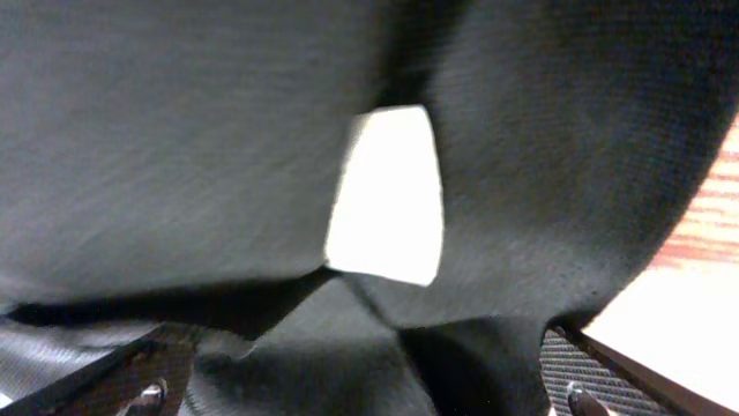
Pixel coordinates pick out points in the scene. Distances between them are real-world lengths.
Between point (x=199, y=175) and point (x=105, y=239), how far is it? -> Roughly 3.3 centimetres in a straight line.
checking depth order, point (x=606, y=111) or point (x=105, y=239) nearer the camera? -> The nearer one is point (x=606, y=111).
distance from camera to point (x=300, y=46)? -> Maybe 7.4 centimetres.
